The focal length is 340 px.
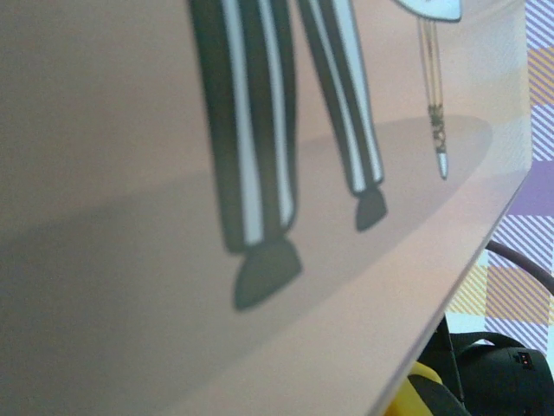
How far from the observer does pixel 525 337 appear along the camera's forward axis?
556 mm

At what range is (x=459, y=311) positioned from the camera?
1.965ft

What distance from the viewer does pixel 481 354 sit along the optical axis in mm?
209

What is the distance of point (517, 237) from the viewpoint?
559 mm

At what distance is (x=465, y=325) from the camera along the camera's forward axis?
59.5cm

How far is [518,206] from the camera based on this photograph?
55.7 centimetres

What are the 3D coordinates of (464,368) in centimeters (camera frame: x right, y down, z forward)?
(11.7, 9.7, 20.5)

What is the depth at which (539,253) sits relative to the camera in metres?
0.547

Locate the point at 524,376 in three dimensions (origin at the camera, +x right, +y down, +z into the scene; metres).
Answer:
(0.146, 0.097, 0.196)

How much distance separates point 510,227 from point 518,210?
0.031 metres

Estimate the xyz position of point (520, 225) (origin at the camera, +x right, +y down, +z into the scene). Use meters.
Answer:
(0.411, 0.027, 0.556)

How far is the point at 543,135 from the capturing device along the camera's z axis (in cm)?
53.9

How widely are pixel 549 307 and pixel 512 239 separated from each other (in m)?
0.118

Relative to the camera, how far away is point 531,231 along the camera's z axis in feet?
1.805
